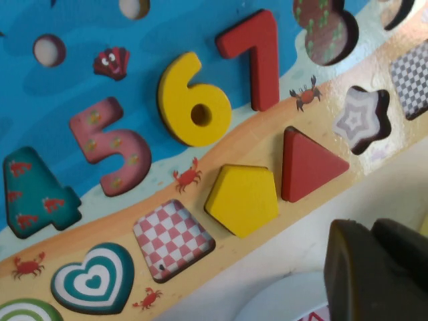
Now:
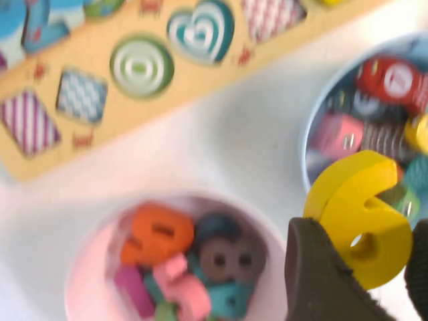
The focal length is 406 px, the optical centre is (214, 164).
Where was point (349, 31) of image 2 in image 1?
[262, 247]
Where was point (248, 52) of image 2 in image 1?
[153, 291]
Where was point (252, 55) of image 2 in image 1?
[158, 294]
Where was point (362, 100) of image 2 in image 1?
out of view
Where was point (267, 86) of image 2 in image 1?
[179, 316]
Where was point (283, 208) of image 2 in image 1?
out of view
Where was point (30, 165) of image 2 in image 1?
out of view
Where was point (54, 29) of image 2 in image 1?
out of view
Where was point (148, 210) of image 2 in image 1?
out of view
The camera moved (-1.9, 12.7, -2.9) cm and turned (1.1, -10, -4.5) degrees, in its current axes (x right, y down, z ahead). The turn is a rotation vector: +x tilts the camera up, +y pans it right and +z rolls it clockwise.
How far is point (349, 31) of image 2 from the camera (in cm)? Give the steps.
Same point in image 1: (262, 247)
Lens distortion: small
Corrected for the turn = (262, 247) rotated by (-1.1, 10, 4.5) degrees = (329, 265)
Parallax in y = 265 − 31 = 234 px
Pixels from centre = 265 − 164 = 101 px
Depth = (focal length × move down − pixels from centre × move ahead) / parallax = (406 × 12.7 − 101 × (-2.9)) / 234 = (5156.2 − (-292.9)) / 234 = 5449.1 / 234 = 23.3 cm
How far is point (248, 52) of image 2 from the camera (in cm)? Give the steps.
Same point in image 1: (153, 291)
Lens distortion: small
Corrected for the turn = (153, 291) rotated by (-1.1, 10, 4.5) degrees = (214, 296)
Parallax in y = 296 − 52 = 244 px
Pixels from centre = 296 − 164 = 132 px
Depth = (focal length × move down − pixels from centre × move ahead) / parallax = (406 × 12.7 − 132 × (-2.9)) / 244 = (5156.2 − (-382.8)) / 244 = 5539 / 244 = 22.7 cm
